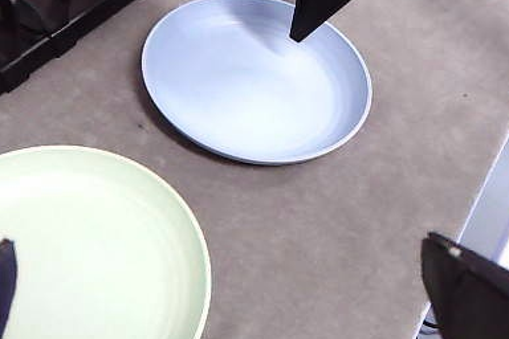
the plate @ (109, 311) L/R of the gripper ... Left.
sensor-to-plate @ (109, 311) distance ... 38.4cm.
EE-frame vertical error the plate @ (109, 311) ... Down: 16.9cm.
